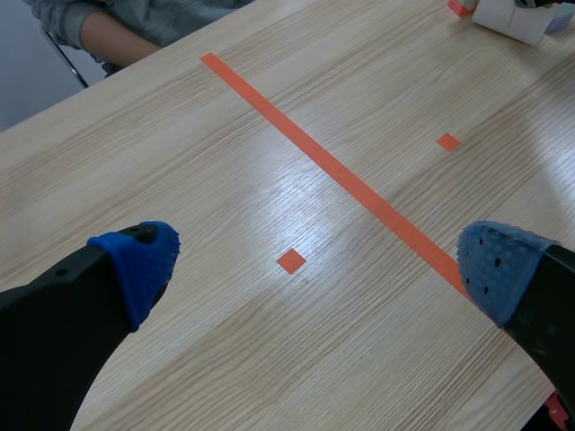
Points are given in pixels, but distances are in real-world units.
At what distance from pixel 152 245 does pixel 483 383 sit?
0.903ft

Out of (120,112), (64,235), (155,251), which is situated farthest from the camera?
(120,112)

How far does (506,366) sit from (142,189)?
0.38 meters

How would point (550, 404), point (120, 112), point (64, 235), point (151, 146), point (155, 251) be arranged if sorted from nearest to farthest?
point (155, 251), point (550, 404), point (64, 235), point (151, 146), point (120, 112)

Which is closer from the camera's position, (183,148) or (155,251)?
(155,251)

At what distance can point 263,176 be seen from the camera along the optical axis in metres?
0.38

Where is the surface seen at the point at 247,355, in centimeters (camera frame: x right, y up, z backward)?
(-3.6, -11.0, -29.2)

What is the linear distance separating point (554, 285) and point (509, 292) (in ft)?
0.04

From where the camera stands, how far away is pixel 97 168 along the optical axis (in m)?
0.41

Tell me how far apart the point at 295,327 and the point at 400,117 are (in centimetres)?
25.8

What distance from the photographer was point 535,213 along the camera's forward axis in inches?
12.77

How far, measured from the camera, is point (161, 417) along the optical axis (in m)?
0.28

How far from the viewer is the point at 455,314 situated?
290 mm

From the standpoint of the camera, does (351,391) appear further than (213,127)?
No

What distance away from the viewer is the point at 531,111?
1.246 feet

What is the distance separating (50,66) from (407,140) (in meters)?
0.80

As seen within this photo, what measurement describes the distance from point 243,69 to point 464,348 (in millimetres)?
405

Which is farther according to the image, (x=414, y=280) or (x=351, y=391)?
(x=414, y=280)

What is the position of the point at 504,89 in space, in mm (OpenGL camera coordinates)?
(243, 152, -398)

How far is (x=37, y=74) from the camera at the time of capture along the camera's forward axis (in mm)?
764

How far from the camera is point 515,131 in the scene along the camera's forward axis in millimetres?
369

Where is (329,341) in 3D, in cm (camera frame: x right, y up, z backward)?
(3.2, -9.9, -29.1)

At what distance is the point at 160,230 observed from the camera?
99mm
